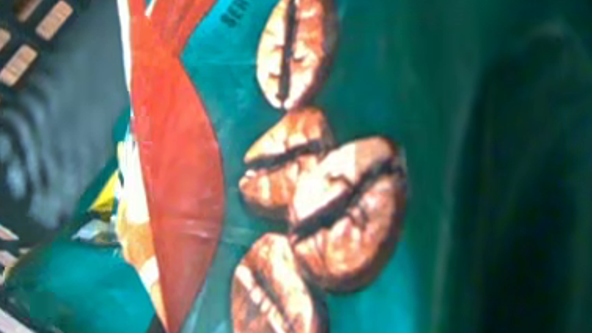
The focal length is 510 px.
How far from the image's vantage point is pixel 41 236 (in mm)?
306

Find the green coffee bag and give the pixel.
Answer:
(482, 76)

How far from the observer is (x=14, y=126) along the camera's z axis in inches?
12.85

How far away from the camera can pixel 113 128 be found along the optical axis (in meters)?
0.322

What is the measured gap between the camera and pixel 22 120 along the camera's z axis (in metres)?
0.327

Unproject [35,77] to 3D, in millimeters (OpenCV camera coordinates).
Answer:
(-158, -55, 326)

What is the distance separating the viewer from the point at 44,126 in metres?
0.328

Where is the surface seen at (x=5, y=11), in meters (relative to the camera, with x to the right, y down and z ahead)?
(-0.159, -0.086, 0.291)

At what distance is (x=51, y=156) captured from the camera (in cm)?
32.6

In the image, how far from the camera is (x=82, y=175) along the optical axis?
1.052ft

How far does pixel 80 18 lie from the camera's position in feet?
1.082
